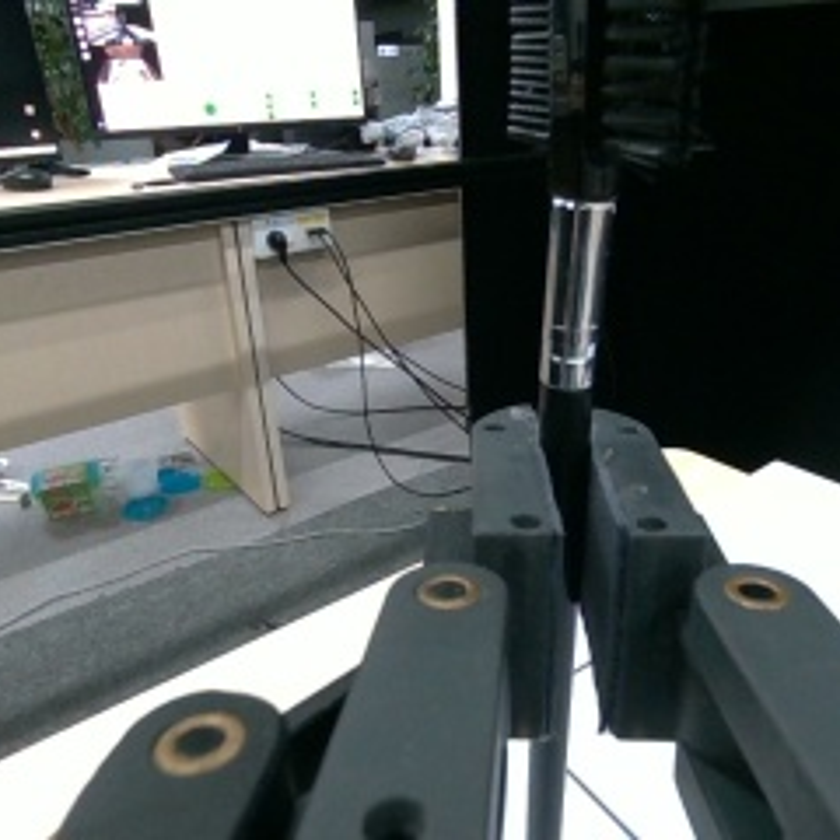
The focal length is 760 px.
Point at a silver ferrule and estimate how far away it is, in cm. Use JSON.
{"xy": [579, 218], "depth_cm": 8.7}
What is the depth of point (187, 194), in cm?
90.9
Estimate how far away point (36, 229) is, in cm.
82.0
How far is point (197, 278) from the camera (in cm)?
139.1
